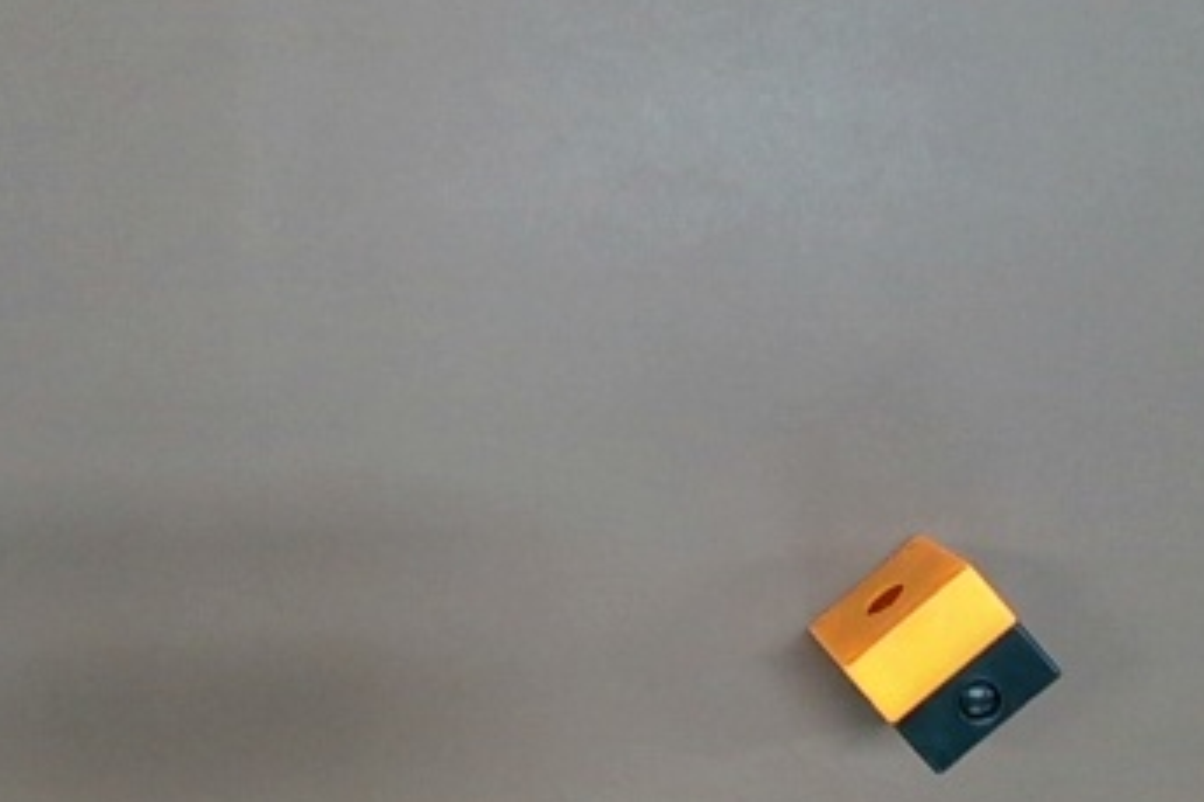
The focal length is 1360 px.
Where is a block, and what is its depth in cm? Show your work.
Location: (936, 649)
Edge pixels: (871, 576), (999, 725)
Size in pixels = sqrt((999 - 871)^2 + (725 - 576)^2) = 196 px
Actual size ≈ 8.8 cm
Distance from the camera = focal length * actual size / size in pixels = 1360 * 8.8 / 196 = 61.1 cm
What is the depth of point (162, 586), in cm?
66.9
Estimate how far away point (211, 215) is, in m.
0.65
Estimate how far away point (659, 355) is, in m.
0.65
